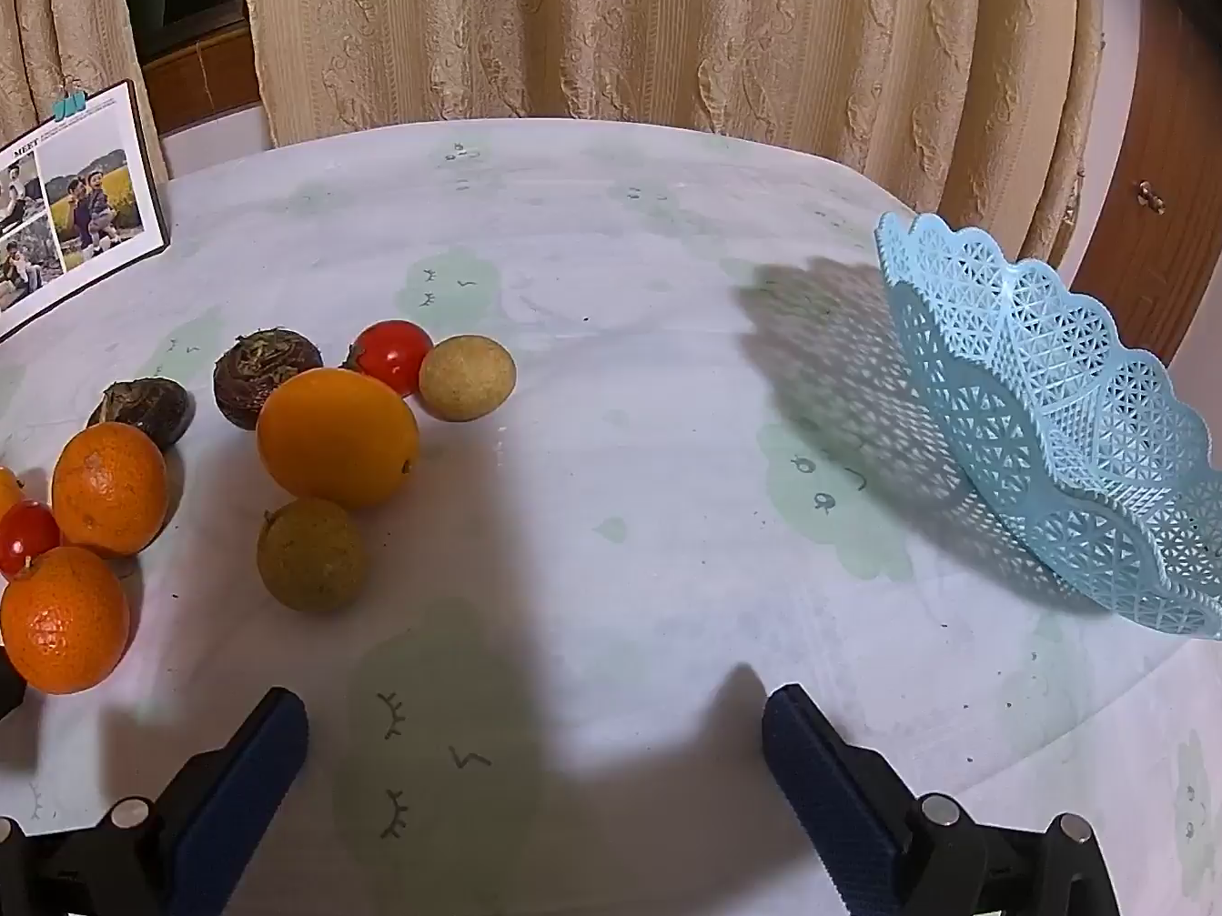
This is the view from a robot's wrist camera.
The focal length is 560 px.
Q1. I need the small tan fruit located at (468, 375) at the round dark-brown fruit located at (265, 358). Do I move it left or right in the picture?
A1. left

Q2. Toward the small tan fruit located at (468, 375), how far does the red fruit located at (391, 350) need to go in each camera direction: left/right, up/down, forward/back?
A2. right 2.4 centimeters, down 1.1 centimeters, back 0.6 centimeters

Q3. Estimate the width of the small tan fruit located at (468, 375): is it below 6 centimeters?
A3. yes

